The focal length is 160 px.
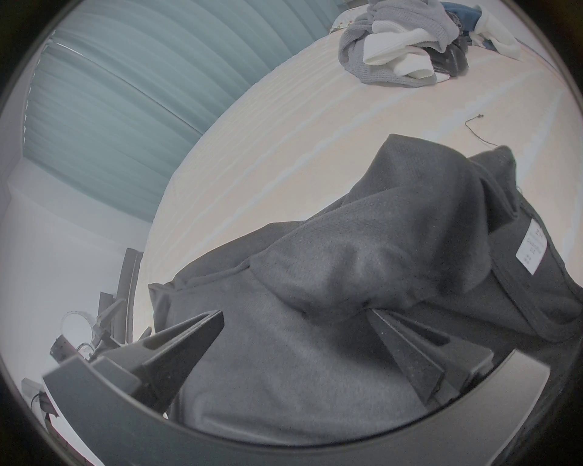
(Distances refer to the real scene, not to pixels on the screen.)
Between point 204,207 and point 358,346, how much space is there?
340 mm

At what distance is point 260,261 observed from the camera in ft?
0.415

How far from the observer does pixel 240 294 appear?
148mm

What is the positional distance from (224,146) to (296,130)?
29.1cm

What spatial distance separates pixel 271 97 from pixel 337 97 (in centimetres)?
28.6

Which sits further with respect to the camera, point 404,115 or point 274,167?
point 274,167

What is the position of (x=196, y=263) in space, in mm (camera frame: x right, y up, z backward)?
(-142, -46, -215)

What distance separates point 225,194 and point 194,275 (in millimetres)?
146

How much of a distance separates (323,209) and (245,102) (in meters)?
0.730

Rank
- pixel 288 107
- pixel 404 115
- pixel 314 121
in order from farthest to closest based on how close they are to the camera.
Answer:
pixel 288 107 > pixel 314 121 > pixel 404 115

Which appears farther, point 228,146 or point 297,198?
point 228,146

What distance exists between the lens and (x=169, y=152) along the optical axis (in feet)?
3.896

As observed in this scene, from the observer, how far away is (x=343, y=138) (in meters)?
0.155

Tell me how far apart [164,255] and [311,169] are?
48.3 centimetres

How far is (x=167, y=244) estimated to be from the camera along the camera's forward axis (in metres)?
0.412

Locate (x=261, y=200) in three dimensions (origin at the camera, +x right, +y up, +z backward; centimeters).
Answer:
(-3.7, 4.1, -19.5)

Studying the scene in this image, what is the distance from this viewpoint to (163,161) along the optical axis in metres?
1.238

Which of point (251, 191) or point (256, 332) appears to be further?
point (251, 191)

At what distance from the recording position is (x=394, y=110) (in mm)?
127

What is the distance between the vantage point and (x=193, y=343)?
0.192ft

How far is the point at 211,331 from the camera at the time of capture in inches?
2.94

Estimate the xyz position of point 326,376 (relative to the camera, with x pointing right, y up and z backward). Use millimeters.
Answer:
(25, -101, -86)

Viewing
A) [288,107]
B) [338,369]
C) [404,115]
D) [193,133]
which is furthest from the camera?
[193,133]
